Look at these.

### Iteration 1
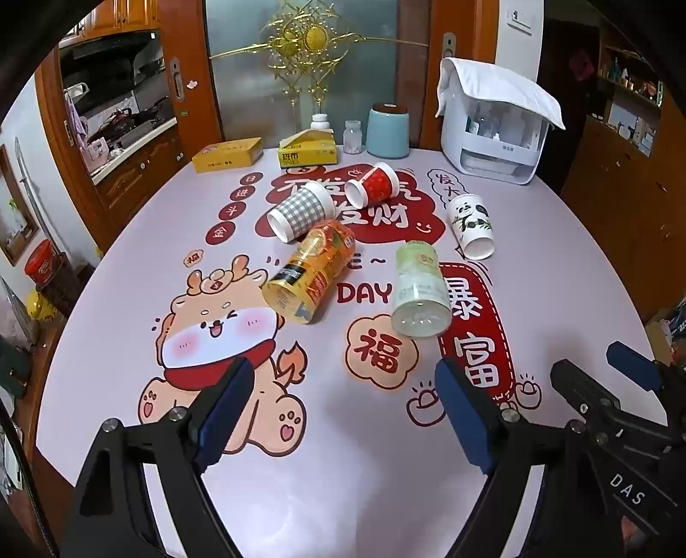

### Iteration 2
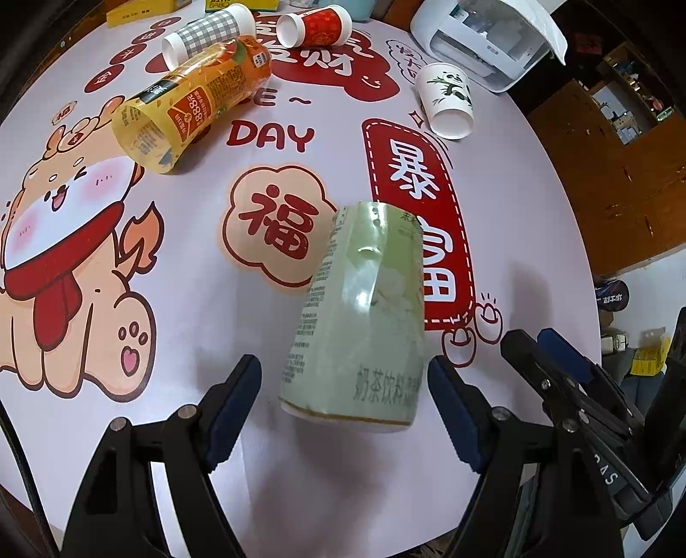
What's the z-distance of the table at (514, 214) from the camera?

Looks like 27.2 centimeters.

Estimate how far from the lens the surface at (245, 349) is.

Maybe 13.8 centimeters.

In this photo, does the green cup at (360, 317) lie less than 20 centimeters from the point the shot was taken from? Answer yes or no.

Yes.

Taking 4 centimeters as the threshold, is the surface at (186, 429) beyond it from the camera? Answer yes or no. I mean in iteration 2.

Yes.

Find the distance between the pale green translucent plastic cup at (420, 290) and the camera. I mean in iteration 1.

I'd say 25.0 centimeters.

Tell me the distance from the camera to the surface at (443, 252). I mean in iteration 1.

I'd say 37.7 centimeters.

